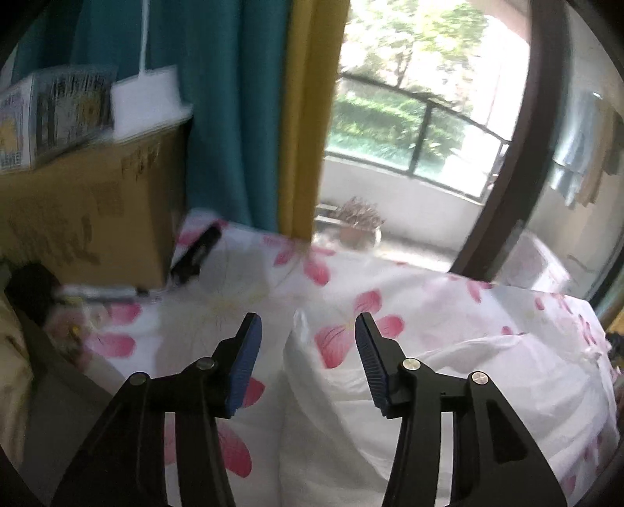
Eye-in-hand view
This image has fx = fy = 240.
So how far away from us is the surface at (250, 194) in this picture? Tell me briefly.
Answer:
Approximately 24.8 centimeters.
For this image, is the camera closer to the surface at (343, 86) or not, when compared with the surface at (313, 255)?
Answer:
nope
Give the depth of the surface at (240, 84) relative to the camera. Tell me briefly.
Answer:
16.1 centimeters from the camera.
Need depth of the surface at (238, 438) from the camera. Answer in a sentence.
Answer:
That's 12.2 centimeters.
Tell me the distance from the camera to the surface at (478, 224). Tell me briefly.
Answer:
34.4 centimeters, roughly.
